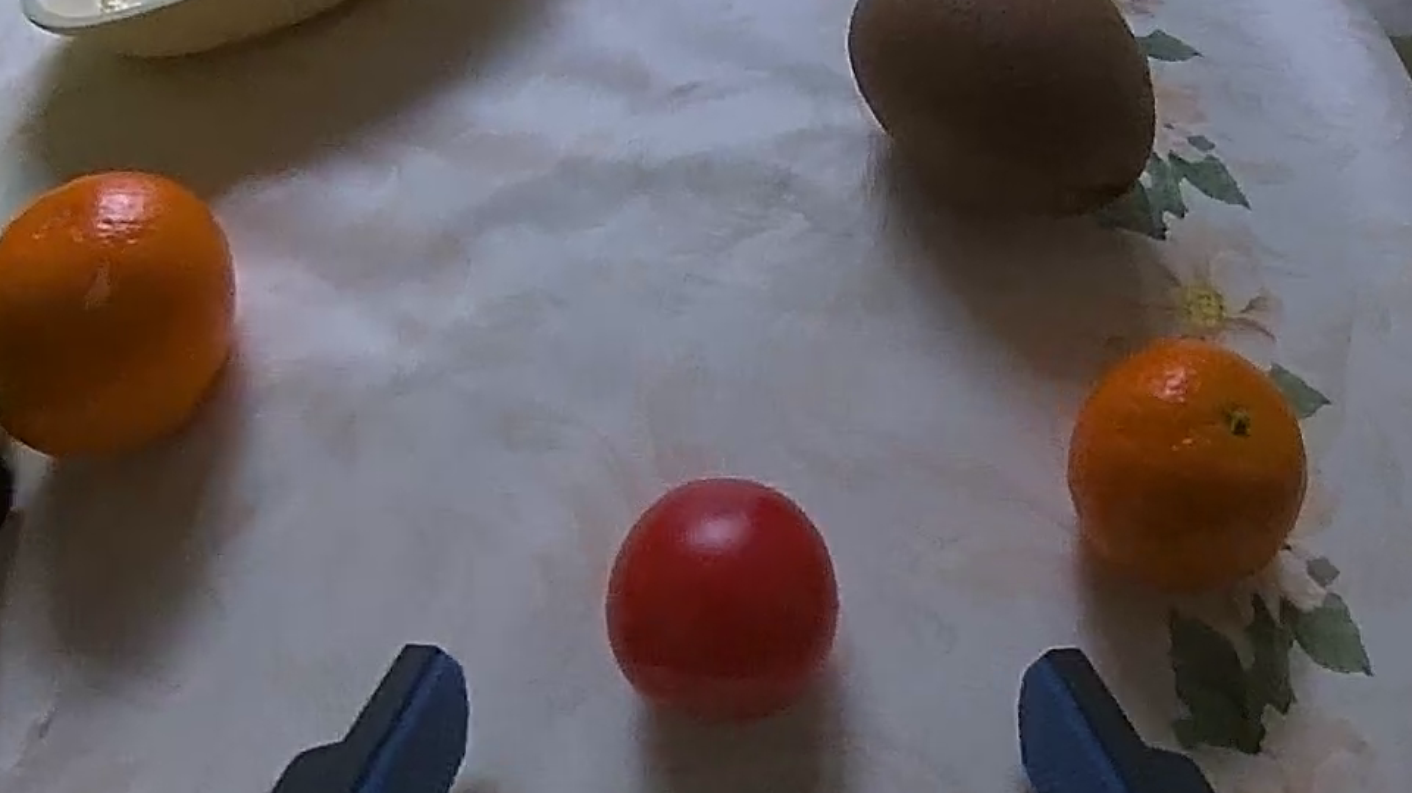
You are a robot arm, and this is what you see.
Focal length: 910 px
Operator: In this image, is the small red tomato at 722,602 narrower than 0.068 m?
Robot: Yep.
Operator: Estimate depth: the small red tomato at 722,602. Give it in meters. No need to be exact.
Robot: 0.11 m.
